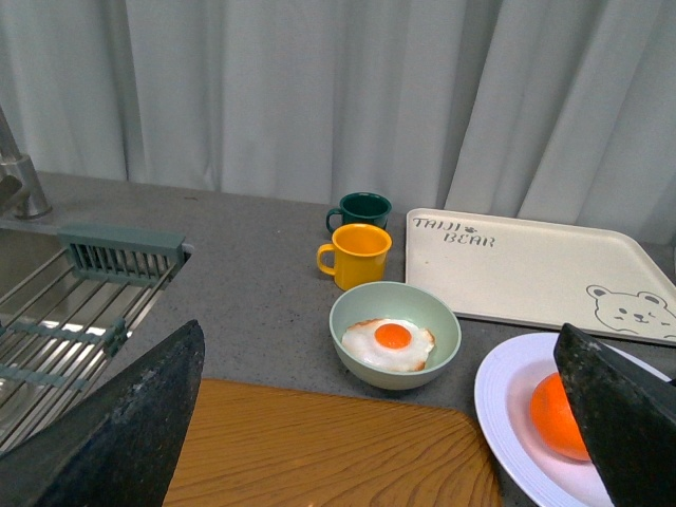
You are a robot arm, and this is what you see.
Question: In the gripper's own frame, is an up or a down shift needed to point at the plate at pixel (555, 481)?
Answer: down

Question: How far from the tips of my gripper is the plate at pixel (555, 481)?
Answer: approx. 35.1 cm

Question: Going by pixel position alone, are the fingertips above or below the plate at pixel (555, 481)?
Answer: above

